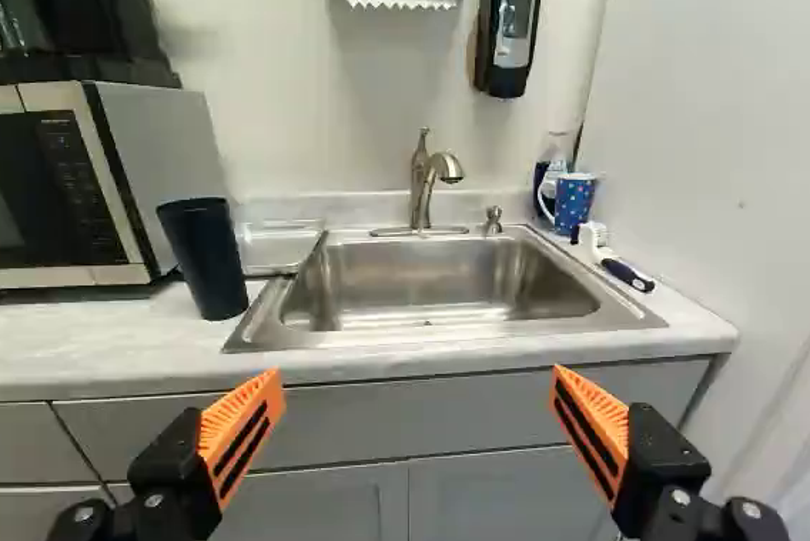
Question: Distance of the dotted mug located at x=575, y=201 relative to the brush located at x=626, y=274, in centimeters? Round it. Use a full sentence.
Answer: The direct distance between the brush located at x=626, y=274 and the dotted mug located at x=575, y=201 works out to 28 cm.

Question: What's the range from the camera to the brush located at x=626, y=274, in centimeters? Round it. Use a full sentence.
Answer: Looking through the camera, the brush located at x=626, y=274 is about 62 cm away.

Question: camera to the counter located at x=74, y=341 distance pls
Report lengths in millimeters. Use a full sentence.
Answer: The counter located at x=74, y=341 lies at roughly 479 mm from the camera.

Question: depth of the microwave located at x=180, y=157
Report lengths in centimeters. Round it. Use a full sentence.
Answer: The microwave located at x=180, y=157 lies at roughly 65 cm from the camera.

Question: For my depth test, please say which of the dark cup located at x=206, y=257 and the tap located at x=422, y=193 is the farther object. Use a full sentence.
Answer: Seen from the camera, of the dark cup located at x=206, y=257 and the tap located at x=422, y=193 the further one is the tap.

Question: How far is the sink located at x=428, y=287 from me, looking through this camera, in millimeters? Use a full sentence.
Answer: Measured from the camera, the sink located at x=428, y=287 is 905 mm away.

